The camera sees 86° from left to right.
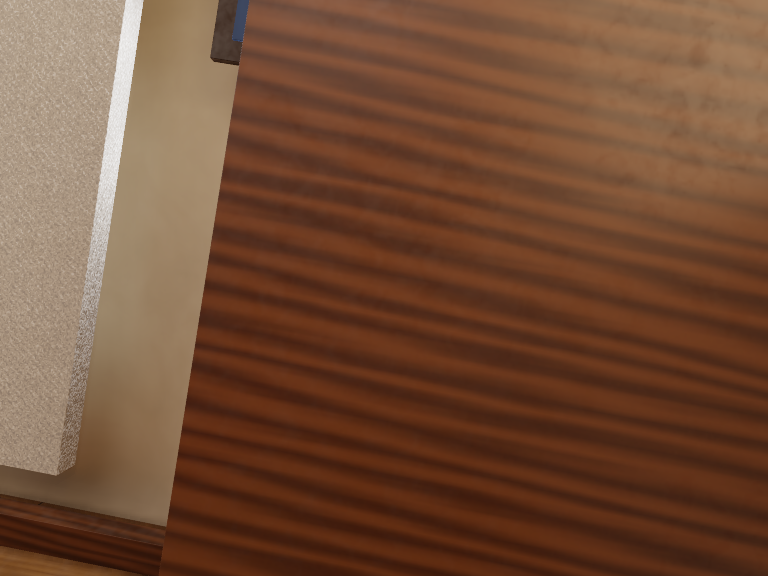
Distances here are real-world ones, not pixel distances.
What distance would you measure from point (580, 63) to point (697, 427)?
0.534m

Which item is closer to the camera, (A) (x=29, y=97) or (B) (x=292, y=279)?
(B) (x=292, y=279)

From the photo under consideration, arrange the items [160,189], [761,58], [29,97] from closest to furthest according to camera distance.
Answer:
[761,58]
[29,97]
[160,189]

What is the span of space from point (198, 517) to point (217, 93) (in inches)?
63.04

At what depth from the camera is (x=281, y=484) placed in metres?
0.603

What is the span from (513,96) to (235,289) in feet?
1.573

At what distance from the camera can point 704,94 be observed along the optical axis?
56.1 centimetres

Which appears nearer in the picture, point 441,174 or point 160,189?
point 441,174

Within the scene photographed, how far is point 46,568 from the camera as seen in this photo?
1.434m

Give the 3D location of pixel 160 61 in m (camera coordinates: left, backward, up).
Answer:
(0.911, -1.673, 0.924)

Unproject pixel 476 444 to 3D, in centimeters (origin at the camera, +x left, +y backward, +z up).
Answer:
(-13.3, -59.0, -22.5)

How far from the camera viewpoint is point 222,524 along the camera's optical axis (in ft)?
1.996

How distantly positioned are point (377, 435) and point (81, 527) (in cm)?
155.6

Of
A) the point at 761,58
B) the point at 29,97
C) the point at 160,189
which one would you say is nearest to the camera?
the point at 761,58

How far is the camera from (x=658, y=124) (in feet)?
1.854

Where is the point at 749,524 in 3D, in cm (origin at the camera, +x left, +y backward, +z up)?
(-51.6, -57.9, -33.4)

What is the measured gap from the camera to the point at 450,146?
0.577 metres

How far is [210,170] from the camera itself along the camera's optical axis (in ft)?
5.512

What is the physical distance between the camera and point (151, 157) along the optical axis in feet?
5.537

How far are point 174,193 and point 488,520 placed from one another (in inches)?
65.35

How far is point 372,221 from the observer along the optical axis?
23.02 inches

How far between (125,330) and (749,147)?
6.541 feet
